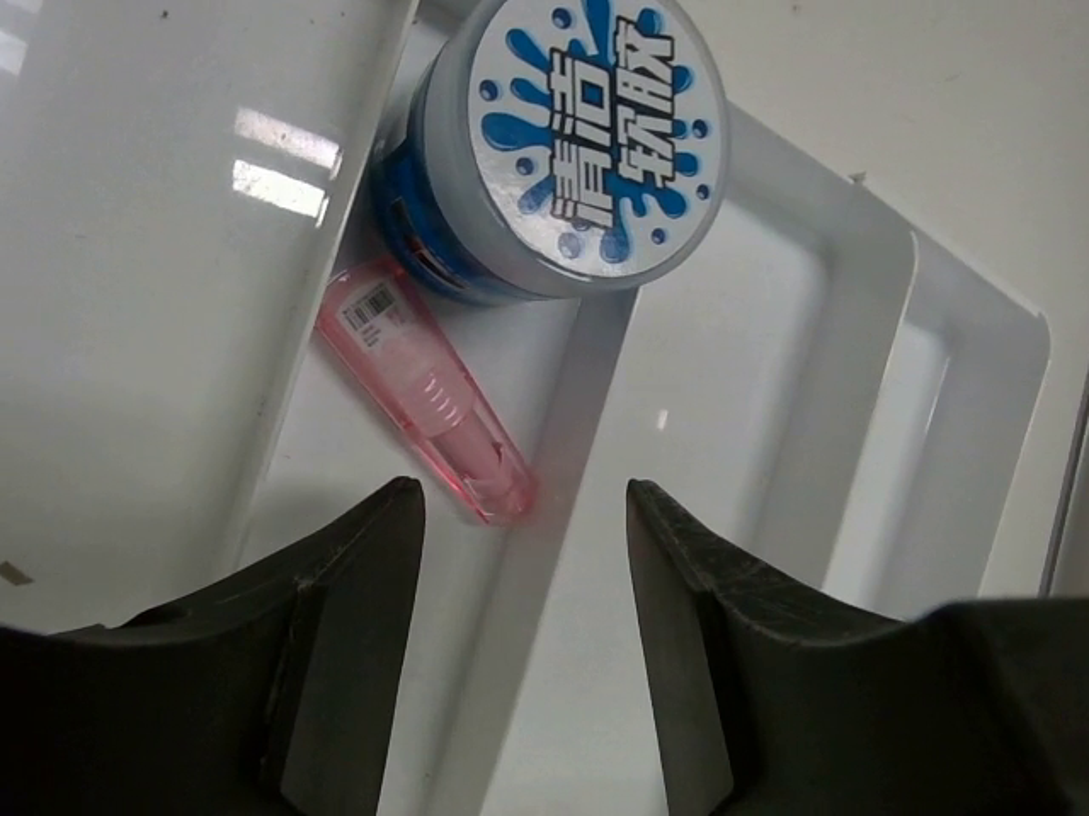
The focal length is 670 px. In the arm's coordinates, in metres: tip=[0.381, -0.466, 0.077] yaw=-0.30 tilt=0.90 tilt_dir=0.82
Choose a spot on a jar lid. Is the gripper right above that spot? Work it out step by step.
Jar lid: pixel (599, 135)
Spot straight below the gripper: (451, 460)
Gap right in the image ≈ 0.009 m
Gap up in the image ≈ 0.074 m
Image right, in the arm's axes = (cos(yaw), sin(yaw)) = (cos(-0.30), sin(-0.30)) = (0.955, -0.296)
Image up, in the arm's axes = (-sin(yaw), cos(yaw)) = (0.296, 0.955)
Move = gap right × image right + gap up × image up = 0.009 × (0.955, -0.296) + 0.074 × (0.296, 0.955) = (0.030, 0.068) m
Target = tip + move = (0.381, -0.466) + (0.030, 0.068) = (0.411, -0.398) m
Length of the move = √(0.030² + 0.068²) = 0.074 m
Lined up (within 0.02 m)? 0.074 ≥ 0.02, so no
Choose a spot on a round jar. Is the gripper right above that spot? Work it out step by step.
Round jar: pixel (553, 160)
Spot straight below the gripper: (451, 460)
Gap right in the image ≈ -0.002 m
Gap up in the image ≈ 0.067 m
Image right, in the arm's axes = (cos(yaw), sin(yaw)) = (cos(-0.30), sin(-0.30)) = (0.955, -0.296)
Image up, in the arm's axes = (-sin(yaw), cos(yaw)) = (0.296, 0.955)
Move = gap right × image right + gap up × image up = -0.002 × (0.955, -0.296) + 0.067 × (0.296, 0.955) = (0.018, 0.065) m
Target = tip + move = (0.381, -0.466) + (0.018, 0.065) = (0.399, -0.401) m
Length of the move = √(0.018² + 0.065²) = 0.067 m
Lined up (within 0.02 m)? 0.067 ≥ 0.02, so no
